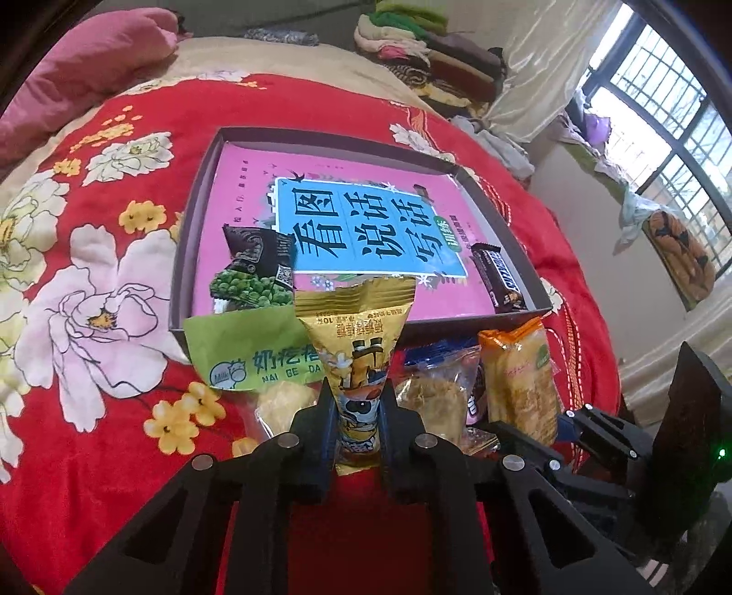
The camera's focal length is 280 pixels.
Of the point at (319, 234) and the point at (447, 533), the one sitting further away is the point at (319, 234).
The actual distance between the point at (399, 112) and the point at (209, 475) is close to 25 inches.
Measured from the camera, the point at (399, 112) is 19 inches away.
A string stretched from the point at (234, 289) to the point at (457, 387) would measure 5 inches.
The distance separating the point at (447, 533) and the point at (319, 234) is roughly 8 inches.
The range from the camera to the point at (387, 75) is 31 inches.
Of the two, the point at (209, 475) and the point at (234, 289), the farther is the point at (234, 289).
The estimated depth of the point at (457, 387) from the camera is 5 inches.
